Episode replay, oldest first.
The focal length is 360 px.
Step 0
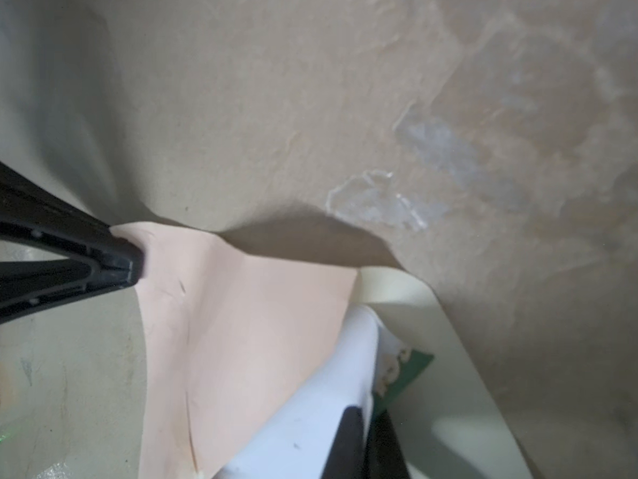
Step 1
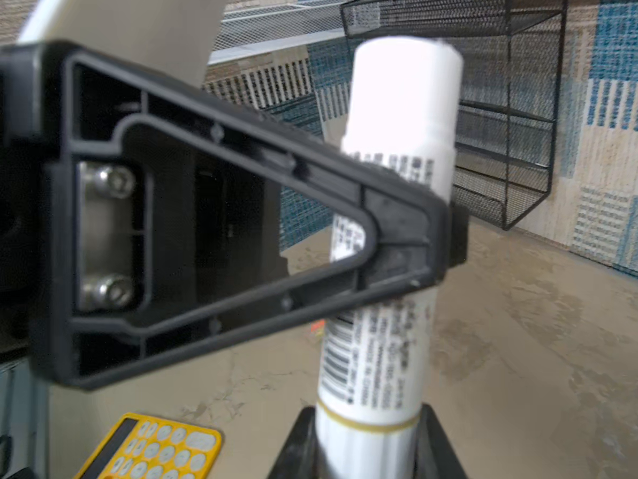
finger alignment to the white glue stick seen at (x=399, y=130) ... 0.008 m right, 0.071 m up
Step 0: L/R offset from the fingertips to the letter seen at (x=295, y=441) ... 0.020 m left
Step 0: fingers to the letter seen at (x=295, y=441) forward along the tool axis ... 0.010 m
